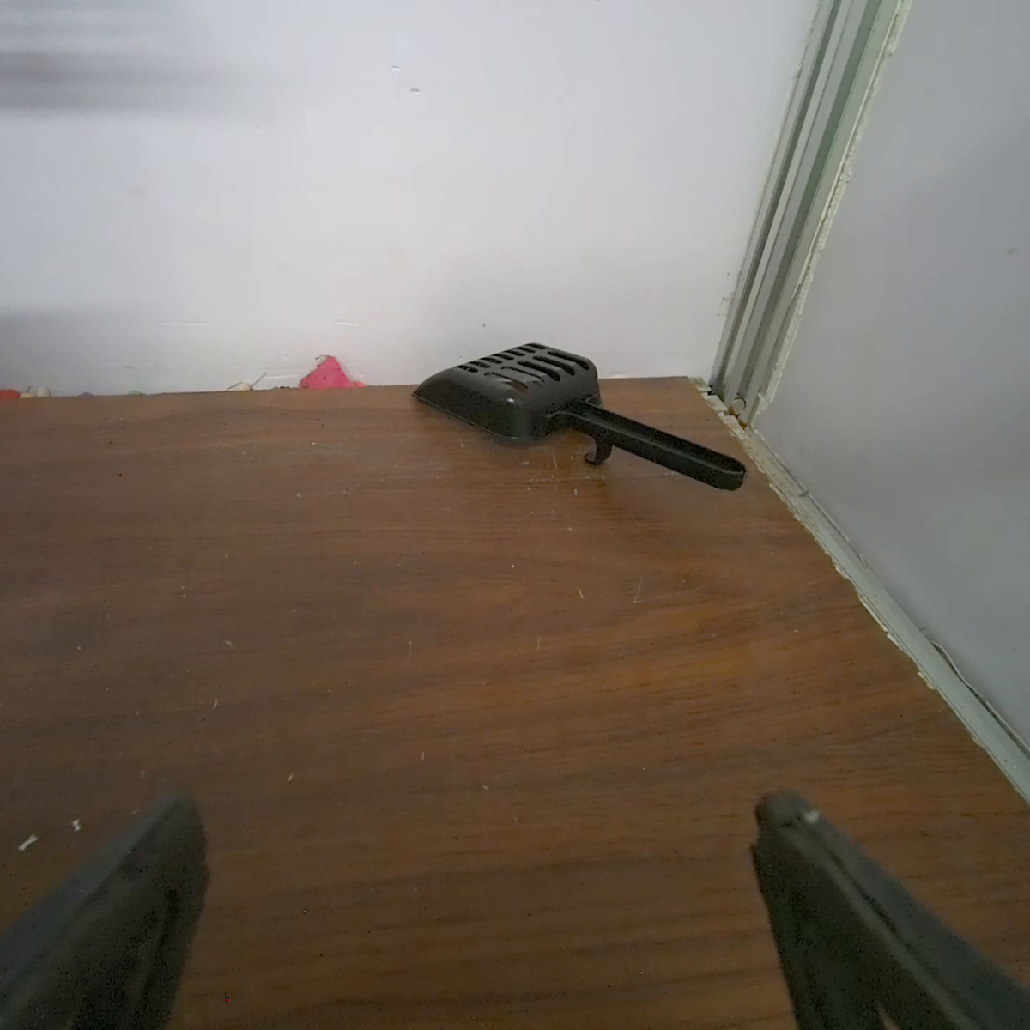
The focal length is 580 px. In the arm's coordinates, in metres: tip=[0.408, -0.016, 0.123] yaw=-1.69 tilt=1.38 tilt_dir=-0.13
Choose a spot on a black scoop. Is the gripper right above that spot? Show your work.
Black scoop: at (546, 406)
Going straight down, the gripper lands at: (466, 1029)
Gap right in the image: about 0.046 m
Gap up in the image: about 0.286 m
Image right, in the arm's axes = (cos(yaw), sin(yaw)) = (cos(-1.69), sin(-1.69)) = (-0.119, -0.993)
Image up, in the arm's axes = (-sin(yaw), cos(yaw)) = (0.993, -0.119)
Move = gap right * image right + gap up * image up = 0.046 * (-0.119, -0.993) + 0.286 * (0.993, -0.119) = (0.279, -0.080) m
Goal = tip + move = (0.408, -0.016) + (0.279, -0.080) = (0.687, -0.096) m
Distance to move = sqrt(0.279^2 + (-0.080)^2) = 0.290 m
Lined up (within 0.02 m)? 0.290 >= 0.02, so no
